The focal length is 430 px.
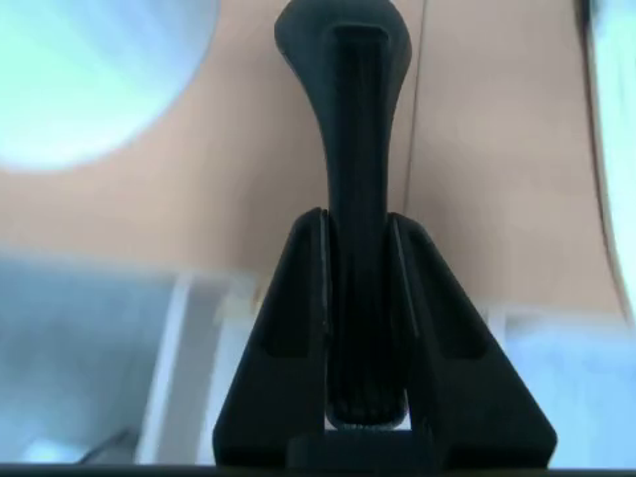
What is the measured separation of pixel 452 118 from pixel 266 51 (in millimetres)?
91

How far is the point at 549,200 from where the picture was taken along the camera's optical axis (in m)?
0.172

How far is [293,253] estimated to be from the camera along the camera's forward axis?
0.332 ft

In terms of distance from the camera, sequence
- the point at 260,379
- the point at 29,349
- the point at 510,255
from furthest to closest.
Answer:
1. the point at 29,349
2. the point at 510,255
3. the point at 260,379

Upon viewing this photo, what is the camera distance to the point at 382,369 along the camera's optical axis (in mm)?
100

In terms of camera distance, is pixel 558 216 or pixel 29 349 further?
pixel 29 349

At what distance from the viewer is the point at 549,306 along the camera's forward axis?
0.161 metres

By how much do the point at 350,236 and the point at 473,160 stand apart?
10.0 cm

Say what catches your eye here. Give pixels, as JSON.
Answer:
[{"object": "spoon", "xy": [354, 146]}]

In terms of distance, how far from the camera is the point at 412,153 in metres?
0.183

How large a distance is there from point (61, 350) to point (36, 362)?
58 millimetres

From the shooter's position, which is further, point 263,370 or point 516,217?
point 516,217

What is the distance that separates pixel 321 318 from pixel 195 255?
10.5cm

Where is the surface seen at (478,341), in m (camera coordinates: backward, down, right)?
(-0.083, 0.020, 0.031)

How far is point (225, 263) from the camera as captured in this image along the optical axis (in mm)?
177

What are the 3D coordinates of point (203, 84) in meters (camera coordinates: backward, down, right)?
(-0.200, -0.071, -0.052)

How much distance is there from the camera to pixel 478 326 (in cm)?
8.5

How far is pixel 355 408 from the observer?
9.9 centimetres
